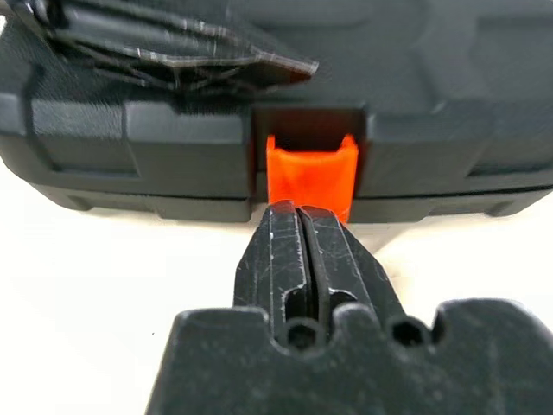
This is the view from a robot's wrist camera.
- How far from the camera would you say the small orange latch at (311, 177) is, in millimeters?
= 97
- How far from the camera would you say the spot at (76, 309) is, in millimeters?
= 138
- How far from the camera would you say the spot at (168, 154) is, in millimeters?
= 106
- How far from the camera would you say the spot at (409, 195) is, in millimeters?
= 126
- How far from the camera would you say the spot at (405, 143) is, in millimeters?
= 103
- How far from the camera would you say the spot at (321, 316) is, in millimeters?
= 63
